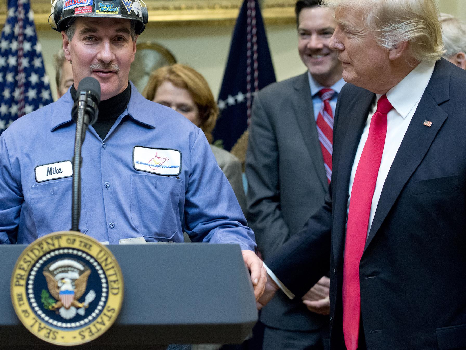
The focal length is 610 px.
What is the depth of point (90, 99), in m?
1.35
